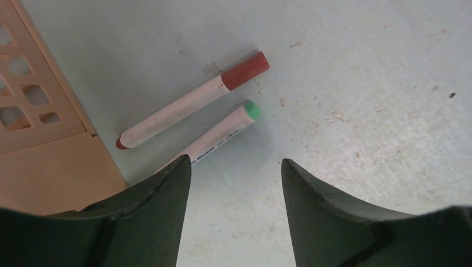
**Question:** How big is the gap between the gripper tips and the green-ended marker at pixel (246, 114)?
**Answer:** Close to 34 millimetres.

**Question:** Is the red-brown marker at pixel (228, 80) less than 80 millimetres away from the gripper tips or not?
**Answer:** yes

